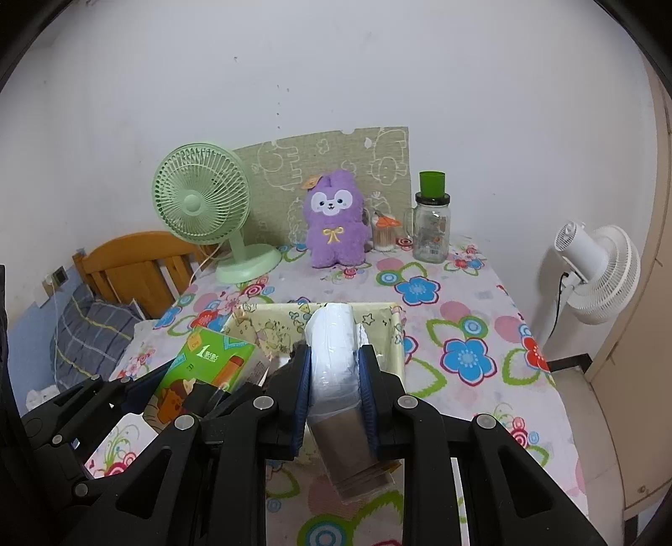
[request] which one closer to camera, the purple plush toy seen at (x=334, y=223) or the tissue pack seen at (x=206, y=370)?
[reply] The closer one is the tissue pack.
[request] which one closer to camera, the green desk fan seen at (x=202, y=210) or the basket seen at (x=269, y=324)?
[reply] The closer one is the basket.
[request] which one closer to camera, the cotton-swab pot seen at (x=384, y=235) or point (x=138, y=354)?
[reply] The closer one is point (x=138, y=354).
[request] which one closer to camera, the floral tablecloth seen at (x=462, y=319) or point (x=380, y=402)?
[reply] The closer one is point (x=380, y=402).
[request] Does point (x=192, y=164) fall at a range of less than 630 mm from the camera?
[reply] yes
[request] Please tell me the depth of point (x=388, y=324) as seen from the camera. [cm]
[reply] Roughly 28.8 cm from the viewpoint.
